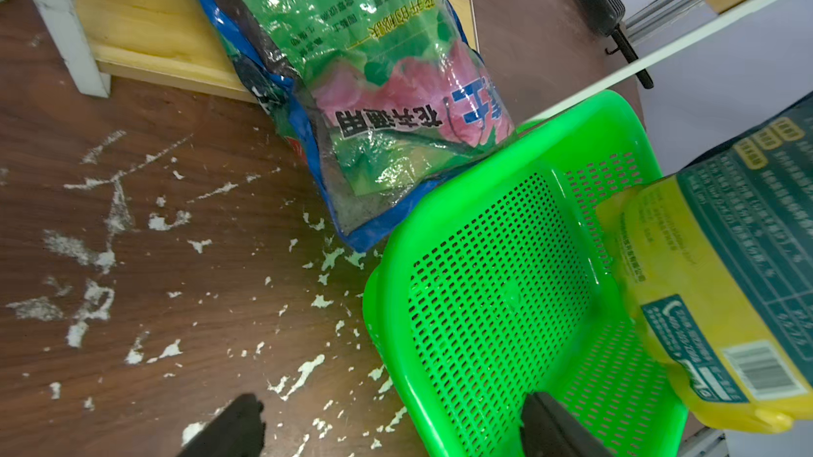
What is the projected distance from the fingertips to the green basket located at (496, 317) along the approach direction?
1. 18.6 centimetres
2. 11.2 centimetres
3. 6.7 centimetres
1
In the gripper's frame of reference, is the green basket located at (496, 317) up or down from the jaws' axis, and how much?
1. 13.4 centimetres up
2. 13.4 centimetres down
2
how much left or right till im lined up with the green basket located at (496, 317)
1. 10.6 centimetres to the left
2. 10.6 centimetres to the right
2
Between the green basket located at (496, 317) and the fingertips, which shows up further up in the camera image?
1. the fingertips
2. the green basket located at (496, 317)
2
